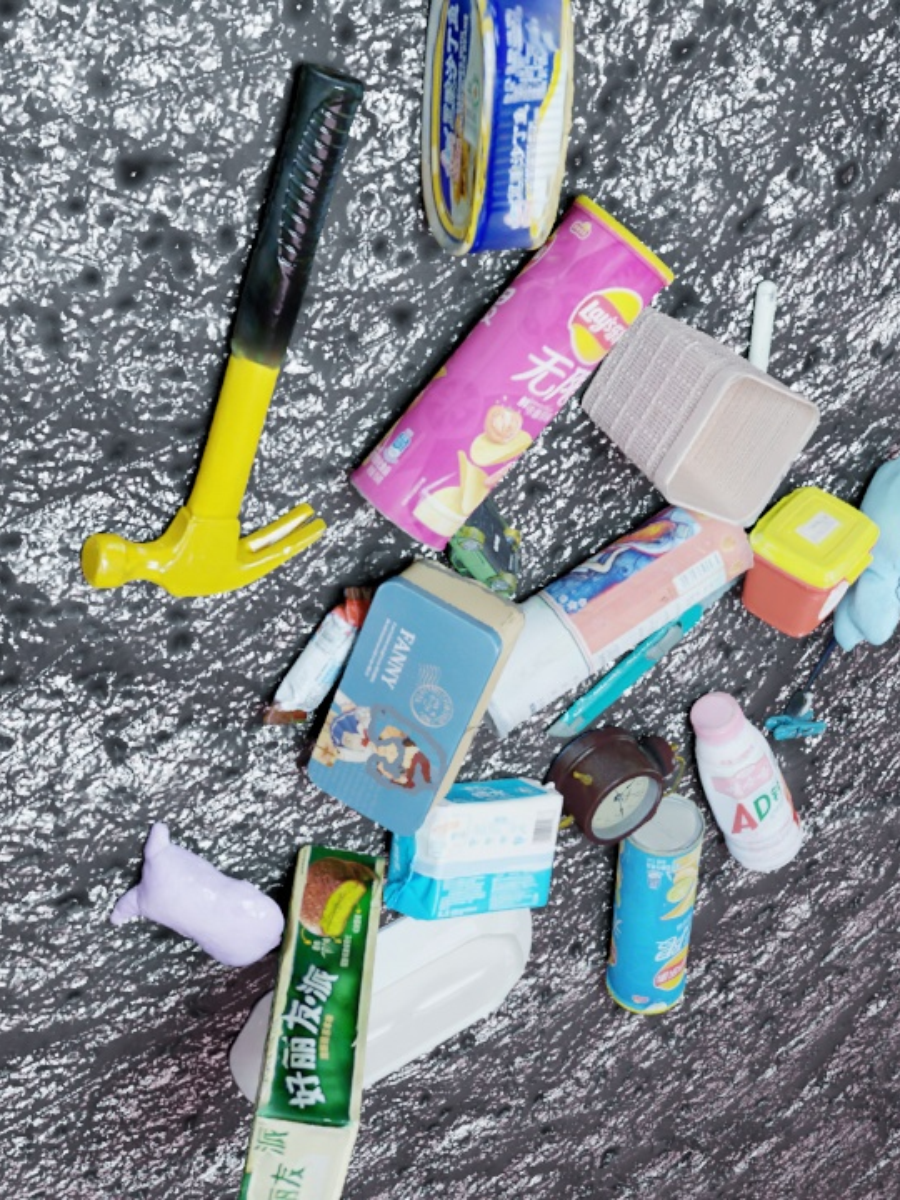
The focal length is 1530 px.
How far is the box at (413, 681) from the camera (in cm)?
96.4
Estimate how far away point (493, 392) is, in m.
0.848
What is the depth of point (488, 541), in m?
0.946
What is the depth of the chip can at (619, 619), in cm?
104.5
